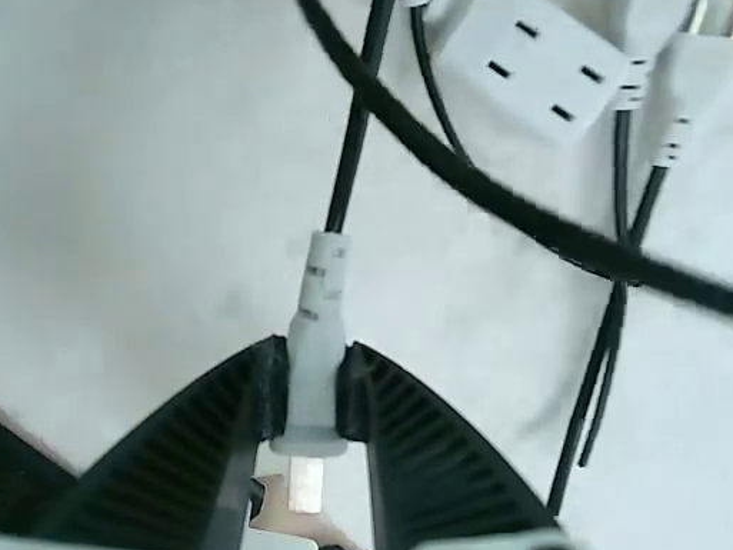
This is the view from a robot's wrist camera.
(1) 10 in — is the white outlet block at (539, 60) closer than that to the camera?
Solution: Yes.
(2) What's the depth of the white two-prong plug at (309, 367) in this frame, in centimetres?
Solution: 12.8 cm.
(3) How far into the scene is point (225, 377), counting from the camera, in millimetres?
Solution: 116 mm.
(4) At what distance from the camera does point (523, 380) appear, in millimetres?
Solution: 239 mm.
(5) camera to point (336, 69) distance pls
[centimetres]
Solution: 19.4 cm.
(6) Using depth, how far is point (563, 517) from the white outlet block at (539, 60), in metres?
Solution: 0.182 m.
